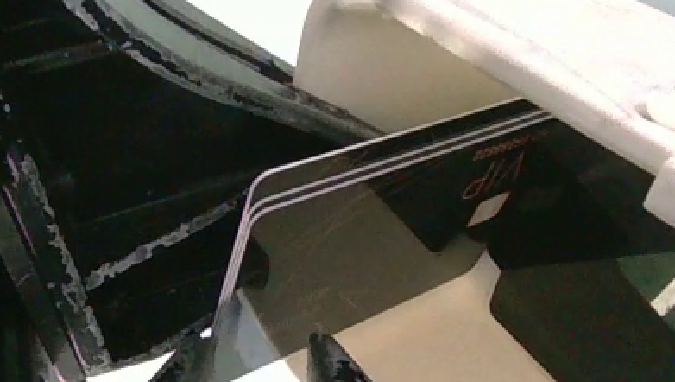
Tell me how far into the scene the point at (189, 206) sits, measured from the camera. A rough figure will do. Tell me briefly.
=> Around 13 cm.
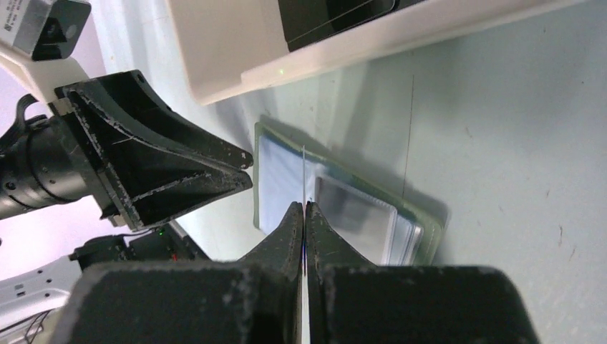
Tell me how far into the scene the point at (316, 56) sits, measured from the camera. A rough figure will do. Tell me briefly.
=> Around 10 cm.
